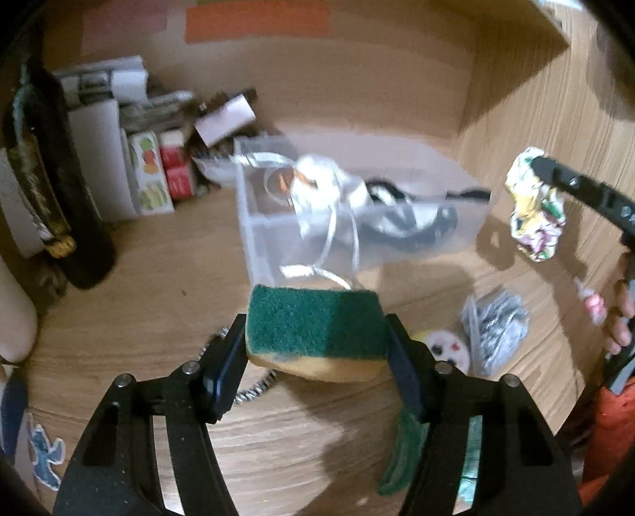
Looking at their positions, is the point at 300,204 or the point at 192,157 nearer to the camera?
the point at 300,204

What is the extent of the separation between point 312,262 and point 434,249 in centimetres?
13.6

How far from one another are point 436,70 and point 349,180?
36.9 centimetres

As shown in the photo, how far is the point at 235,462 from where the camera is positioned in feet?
0.342

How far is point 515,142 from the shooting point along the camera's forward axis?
300 mm

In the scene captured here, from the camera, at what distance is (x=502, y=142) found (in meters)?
0.328

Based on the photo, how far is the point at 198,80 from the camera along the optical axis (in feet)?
0.833

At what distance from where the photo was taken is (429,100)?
0.369 meters

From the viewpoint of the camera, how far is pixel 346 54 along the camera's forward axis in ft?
0.934

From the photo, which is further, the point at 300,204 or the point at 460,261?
the point at 460,261

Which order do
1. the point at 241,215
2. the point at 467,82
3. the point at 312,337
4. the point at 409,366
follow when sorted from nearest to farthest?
the point at 409,366 < the point at 312,337 < the point at 241,215 < the point at 467,82

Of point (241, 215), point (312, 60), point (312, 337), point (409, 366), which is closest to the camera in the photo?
point (409, 366)

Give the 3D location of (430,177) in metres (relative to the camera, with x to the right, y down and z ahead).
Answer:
(0.157, -0.112, 0.306)

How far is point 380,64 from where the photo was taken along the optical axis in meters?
0.305

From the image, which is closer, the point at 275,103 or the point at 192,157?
the point at 192,157

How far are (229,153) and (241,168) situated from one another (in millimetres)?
102

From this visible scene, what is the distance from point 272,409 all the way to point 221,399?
0.277 feet

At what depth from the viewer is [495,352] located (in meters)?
0.145

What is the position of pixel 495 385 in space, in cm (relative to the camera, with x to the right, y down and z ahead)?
(6.2, 4.4, 6.1)

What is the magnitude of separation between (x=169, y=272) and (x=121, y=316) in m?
0.064

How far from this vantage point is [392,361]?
0.092 metres

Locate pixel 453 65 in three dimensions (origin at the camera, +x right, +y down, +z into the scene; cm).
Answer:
(26.2, -37.1, 31.5)

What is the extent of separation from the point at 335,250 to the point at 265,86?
0.281m
